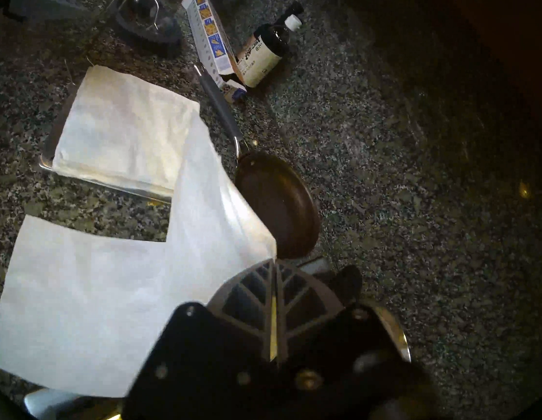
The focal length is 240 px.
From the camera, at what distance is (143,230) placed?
0.963 ft

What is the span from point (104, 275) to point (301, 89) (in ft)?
1.749

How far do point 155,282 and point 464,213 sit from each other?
1.587 feet

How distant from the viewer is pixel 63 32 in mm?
289

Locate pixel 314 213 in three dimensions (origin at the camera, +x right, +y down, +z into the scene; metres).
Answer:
(0.091, 0.009, 0.494)

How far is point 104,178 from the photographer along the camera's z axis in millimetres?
258

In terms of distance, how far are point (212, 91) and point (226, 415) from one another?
433 mm

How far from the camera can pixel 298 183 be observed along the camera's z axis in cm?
50.1

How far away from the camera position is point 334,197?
52.5 centimetres

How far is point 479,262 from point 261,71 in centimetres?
57.4

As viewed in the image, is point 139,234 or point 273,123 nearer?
point 139,234

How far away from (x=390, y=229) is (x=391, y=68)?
12.23 inches

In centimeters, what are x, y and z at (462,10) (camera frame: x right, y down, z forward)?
(32.7, -33.6, 28.8)

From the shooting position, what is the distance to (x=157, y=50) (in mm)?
421

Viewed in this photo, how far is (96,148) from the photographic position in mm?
245

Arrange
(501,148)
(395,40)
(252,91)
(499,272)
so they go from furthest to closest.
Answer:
(252,91) → (395,40) → (499,272) → (501,148)

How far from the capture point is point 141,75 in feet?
1.237

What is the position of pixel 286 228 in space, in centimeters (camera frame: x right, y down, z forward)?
(3.0, 3.6, 45.4)

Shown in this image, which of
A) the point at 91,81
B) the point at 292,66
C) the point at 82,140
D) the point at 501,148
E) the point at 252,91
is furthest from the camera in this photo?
the point at 252,91

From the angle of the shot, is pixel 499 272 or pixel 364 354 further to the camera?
pixel 499 272

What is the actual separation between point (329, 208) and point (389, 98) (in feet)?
0.847

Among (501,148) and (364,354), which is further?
(501,148)

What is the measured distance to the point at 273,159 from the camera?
0.473 metres
